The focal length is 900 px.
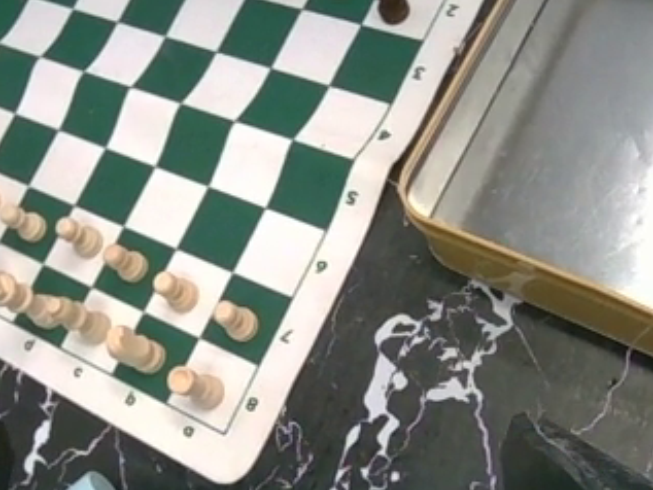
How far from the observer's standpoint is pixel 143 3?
53.3 cm

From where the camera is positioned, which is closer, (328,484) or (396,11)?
(328,484)

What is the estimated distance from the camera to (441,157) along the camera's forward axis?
1.298 ft

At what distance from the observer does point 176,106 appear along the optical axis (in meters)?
0.497

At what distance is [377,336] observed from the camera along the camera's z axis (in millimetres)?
417

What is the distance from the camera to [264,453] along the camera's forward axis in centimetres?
41.4

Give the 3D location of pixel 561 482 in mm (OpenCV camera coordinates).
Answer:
(31, 32, 117)

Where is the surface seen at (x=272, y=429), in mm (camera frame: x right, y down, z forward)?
(-26, 88, 417)

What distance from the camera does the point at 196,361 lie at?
1.449ft

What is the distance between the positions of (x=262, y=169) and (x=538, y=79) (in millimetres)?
142

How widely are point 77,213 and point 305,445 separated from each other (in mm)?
192

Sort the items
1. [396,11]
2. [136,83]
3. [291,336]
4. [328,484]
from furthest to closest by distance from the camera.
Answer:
[136,83]
[396,11]
[291,336]
[328,484]

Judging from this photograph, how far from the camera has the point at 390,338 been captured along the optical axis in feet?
1.360

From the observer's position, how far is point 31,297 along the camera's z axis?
45.2 centimetres

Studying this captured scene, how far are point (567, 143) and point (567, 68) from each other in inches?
1.50

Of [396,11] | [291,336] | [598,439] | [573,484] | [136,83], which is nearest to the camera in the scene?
[573,484]

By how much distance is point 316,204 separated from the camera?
1.470 feet

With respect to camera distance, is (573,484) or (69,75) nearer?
(573,484)

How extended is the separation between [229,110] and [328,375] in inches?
6.20

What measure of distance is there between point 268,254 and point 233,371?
2.42 inches

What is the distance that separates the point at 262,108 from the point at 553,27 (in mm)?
150

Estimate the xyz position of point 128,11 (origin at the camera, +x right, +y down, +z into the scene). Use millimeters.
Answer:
(-117, -136, 535)
